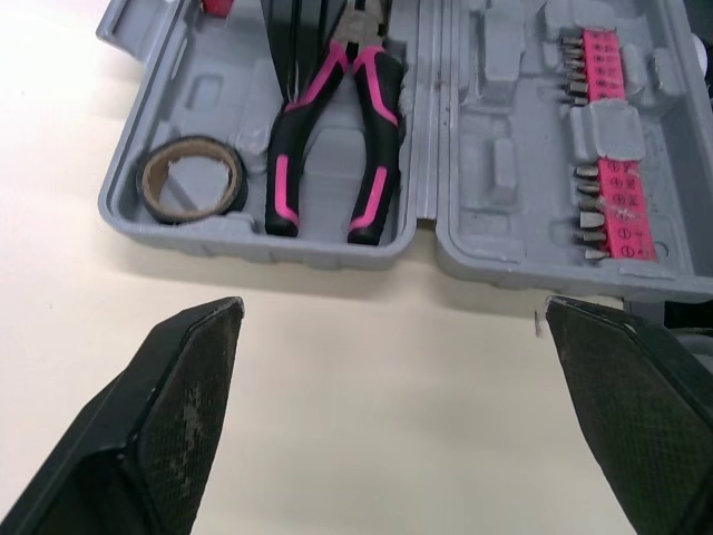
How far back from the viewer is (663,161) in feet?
0.656

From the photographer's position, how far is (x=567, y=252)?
0.180 m

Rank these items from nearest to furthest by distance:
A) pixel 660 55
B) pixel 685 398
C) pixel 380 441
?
pixel 685 398, pixel 380 441, pixel 660 55

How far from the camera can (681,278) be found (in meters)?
0.158

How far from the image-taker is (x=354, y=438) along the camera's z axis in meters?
0.155

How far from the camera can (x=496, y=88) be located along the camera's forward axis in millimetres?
200

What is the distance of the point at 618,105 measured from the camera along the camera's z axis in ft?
0.628

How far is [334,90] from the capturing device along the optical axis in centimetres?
20.6

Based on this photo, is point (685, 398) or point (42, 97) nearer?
point (685, 398)

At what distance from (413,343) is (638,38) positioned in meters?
0.197

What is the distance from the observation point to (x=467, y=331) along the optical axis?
6.71 inches

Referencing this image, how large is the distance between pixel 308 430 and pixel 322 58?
15.2 cm

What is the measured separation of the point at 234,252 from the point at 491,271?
9.6 centimetres

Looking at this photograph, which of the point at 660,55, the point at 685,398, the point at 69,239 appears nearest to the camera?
the point at 685,398

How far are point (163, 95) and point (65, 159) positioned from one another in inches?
2.15

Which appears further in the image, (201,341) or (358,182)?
(358,182)

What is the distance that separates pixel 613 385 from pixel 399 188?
12.1 centimetres

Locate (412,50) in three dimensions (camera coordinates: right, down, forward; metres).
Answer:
(0.026, -0.103, 0.204)

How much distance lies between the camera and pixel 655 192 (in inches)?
7.60

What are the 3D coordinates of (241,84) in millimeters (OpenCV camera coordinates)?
(-55, -88, 206)

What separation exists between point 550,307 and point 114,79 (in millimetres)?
227

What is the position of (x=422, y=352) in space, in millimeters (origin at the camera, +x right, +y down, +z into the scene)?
(25, 31, 167)

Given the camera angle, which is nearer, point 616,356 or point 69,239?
point 616,356
